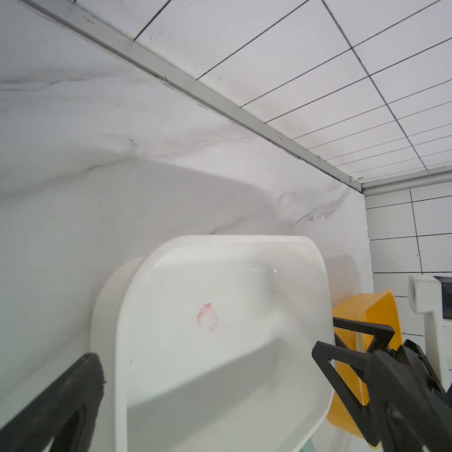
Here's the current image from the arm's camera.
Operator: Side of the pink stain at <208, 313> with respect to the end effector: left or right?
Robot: Left, no doubt.
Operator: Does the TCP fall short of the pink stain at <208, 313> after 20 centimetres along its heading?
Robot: Nope
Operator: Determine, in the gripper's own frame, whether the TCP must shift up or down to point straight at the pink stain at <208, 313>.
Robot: Shift down.
